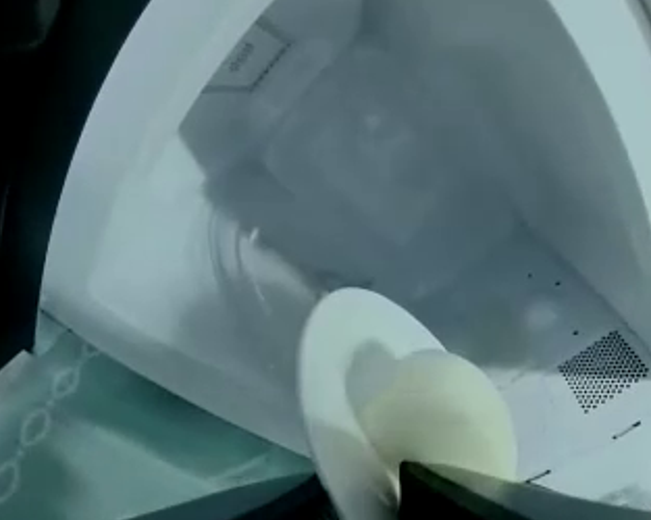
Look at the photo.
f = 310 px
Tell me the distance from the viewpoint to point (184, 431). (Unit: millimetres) 144
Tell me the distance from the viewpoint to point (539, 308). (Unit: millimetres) 248
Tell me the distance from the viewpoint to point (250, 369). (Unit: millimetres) 149
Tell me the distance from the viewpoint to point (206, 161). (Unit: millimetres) 231
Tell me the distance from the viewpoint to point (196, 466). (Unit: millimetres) 134
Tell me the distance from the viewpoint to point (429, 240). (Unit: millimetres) 372
